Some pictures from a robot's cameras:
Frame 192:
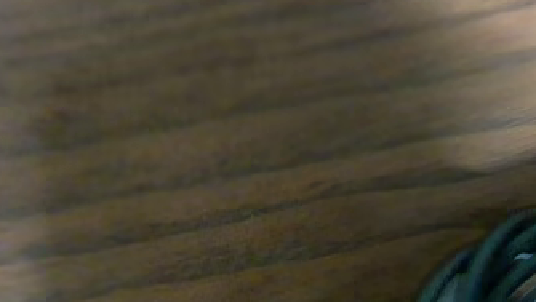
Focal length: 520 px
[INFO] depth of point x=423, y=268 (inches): 4.4
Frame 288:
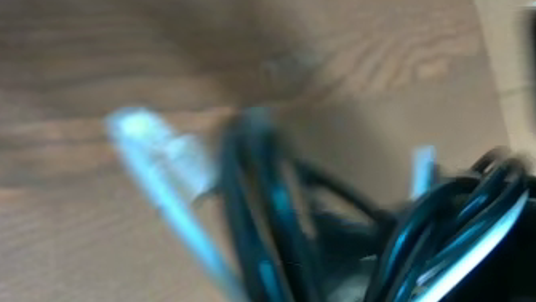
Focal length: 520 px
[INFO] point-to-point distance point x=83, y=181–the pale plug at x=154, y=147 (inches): 2.1
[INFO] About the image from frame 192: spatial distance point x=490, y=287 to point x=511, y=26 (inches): 2.4
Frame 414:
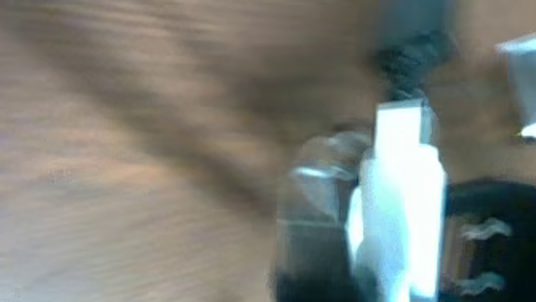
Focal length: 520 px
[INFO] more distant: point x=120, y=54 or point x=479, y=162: point x=479, y=162
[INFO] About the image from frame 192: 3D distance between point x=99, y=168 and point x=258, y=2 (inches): 2.0
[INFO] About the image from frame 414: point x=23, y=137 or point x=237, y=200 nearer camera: point x=23, y=137
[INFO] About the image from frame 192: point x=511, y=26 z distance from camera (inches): 4.5
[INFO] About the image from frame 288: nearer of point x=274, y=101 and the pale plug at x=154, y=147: pale plug at x=154, y=147
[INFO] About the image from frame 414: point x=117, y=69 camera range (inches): 10.9
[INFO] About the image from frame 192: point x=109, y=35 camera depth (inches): 4.7
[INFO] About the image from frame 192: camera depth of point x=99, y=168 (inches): 4.7
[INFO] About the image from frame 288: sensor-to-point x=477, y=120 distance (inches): 29.7
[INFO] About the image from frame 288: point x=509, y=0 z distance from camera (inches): 31.3
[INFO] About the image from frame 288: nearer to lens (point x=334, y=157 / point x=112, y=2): point x=112, y=2
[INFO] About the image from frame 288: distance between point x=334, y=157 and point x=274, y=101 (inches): 3.4
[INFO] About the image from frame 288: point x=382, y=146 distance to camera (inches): 21.6
